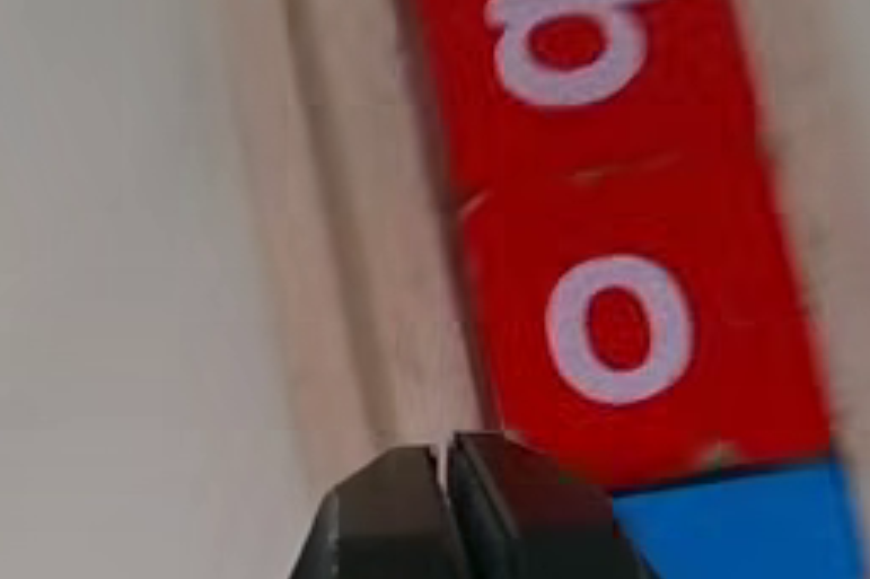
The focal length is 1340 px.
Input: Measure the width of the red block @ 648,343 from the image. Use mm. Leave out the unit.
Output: 29
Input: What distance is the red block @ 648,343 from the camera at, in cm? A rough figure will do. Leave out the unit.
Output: 12
